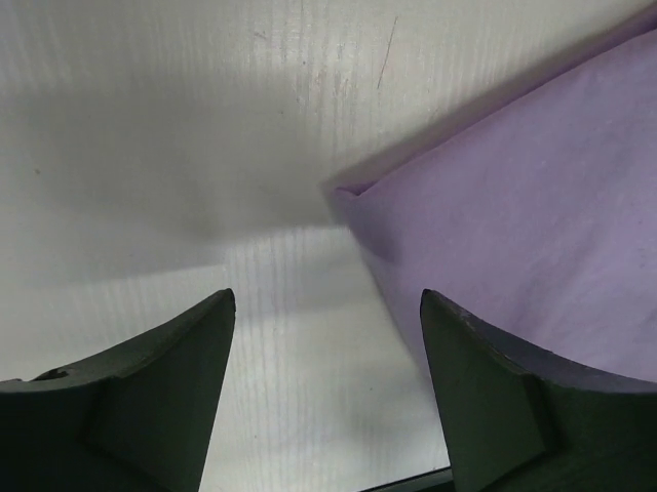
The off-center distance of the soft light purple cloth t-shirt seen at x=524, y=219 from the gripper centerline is 9.4 centimeters to the right.
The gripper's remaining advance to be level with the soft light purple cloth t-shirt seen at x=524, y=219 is 5.2 centimeters.
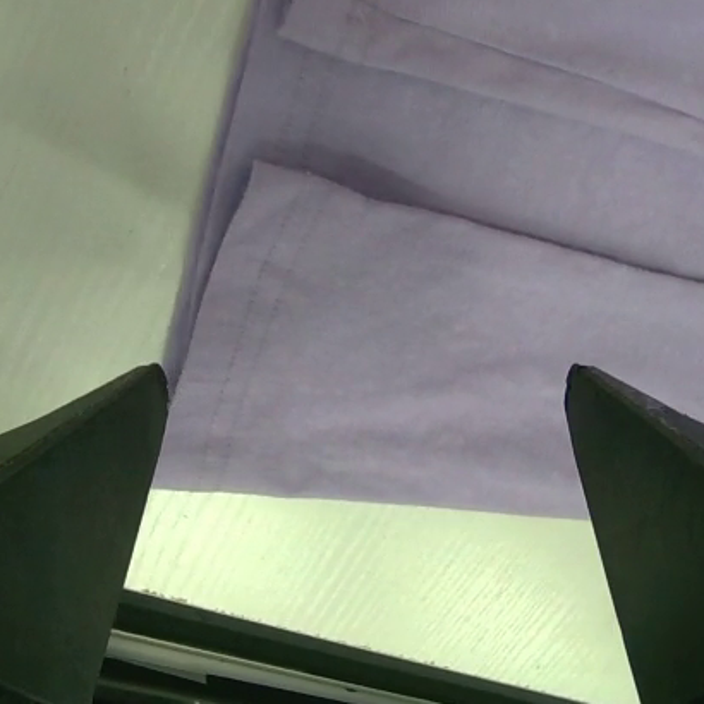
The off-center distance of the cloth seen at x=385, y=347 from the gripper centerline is 0.6 centimeters to the right.
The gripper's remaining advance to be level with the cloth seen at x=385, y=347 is 3.5 centimeters.
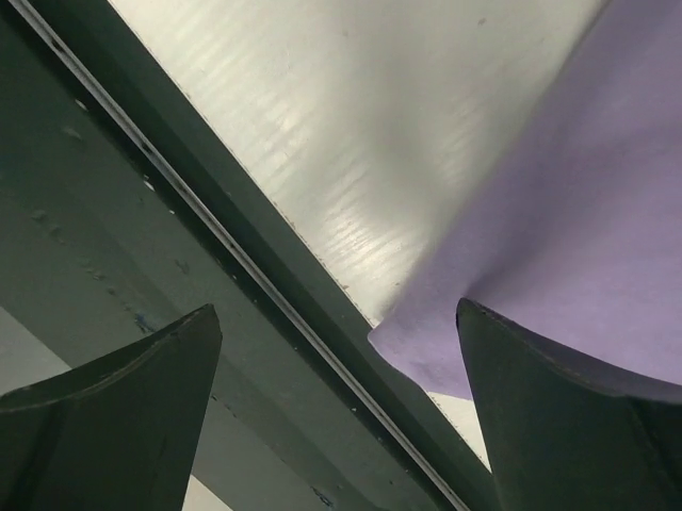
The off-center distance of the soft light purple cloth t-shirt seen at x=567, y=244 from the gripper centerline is 9.1 centimeters to the right.
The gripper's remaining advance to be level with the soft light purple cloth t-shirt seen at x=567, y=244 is 2.8 centimeters.
